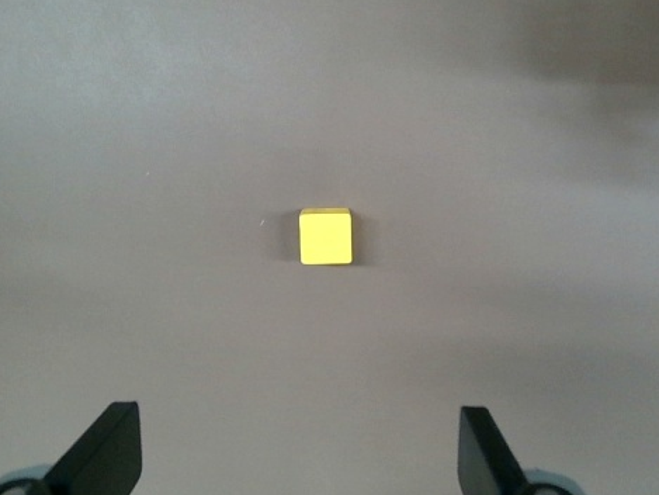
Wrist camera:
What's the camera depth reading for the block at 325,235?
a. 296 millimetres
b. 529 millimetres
b.
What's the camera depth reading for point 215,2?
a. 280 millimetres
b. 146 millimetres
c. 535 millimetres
c.
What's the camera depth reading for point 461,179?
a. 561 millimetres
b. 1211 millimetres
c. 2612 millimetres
a.
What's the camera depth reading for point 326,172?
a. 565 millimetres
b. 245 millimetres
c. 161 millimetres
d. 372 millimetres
a.
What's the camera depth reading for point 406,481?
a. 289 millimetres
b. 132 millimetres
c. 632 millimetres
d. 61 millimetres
c.
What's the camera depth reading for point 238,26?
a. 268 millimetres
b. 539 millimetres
b.
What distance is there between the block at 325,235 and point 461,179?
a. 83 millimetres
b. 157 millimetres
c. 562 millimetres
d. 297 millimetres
b.
